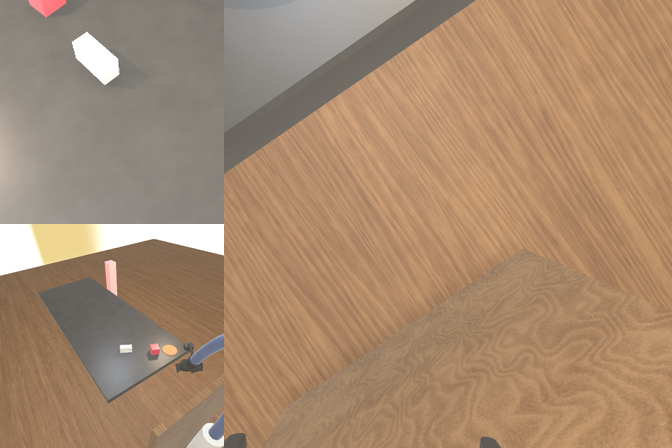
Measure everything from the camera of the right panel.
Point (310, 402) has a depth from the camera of 78.6 centimeters.
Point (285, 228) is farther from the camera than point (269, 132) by 69.4 centimeters.
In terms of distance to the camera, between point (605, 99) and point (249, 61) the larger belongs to point (605, 99).
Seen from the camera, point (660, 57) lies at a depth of 89.7 centimeters.
